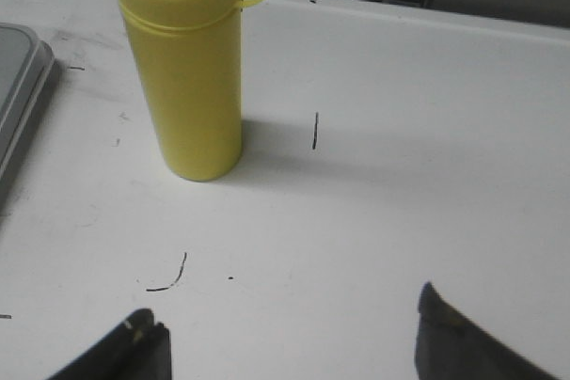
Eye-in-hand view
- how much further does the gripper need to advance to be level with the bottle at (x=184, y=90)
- approximately 0.175 metres
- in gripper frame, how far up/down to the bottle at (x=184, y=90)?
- up 0.043 metres
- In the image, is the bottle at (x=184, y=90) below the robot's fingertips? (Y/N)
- N
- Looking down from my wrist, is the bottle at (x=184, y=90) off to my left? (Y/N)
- Y
